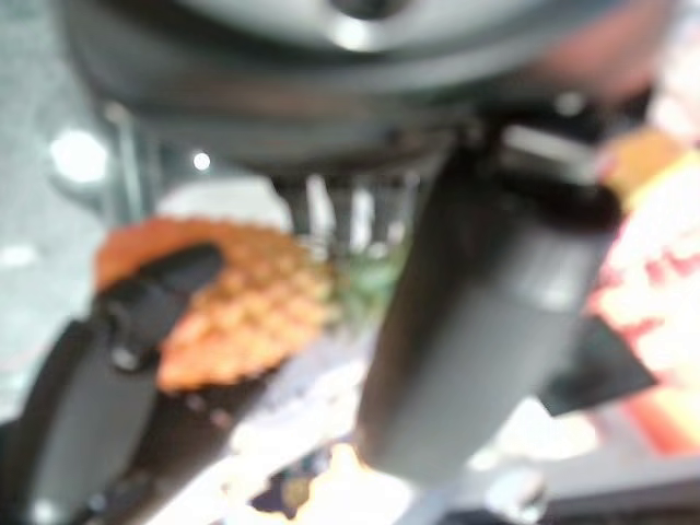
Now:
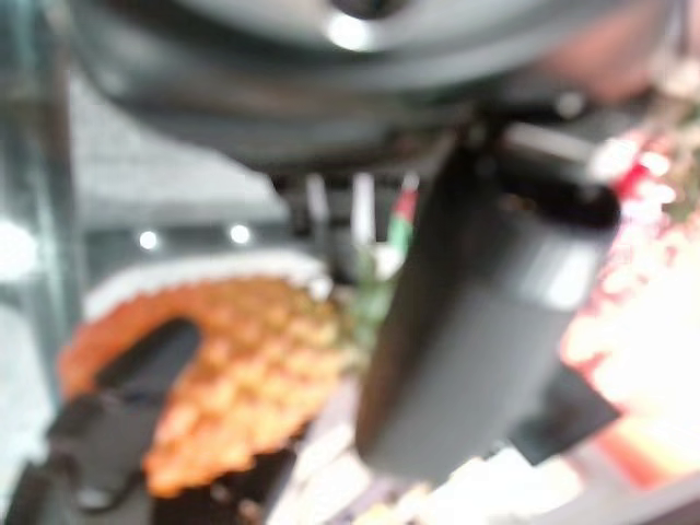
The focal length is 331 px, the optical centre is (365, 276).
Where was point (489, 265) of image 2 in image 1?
on the gripper
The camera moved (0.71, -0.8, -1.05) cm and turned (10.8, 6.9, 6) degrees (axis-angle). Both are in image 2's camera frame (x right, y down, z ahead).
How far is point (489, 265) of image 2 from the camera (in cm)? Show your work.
In image 1: it moves with the camera, so can't triangulate
Depth by eye ≈ 7.2 cm
